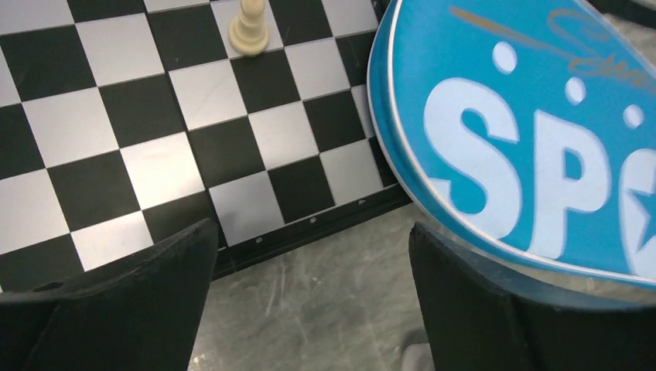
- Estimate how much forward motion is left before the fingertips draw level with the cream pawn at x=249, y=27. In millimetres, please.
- 101 millimeters
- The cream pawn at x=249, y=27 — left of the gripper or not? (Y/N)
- Y
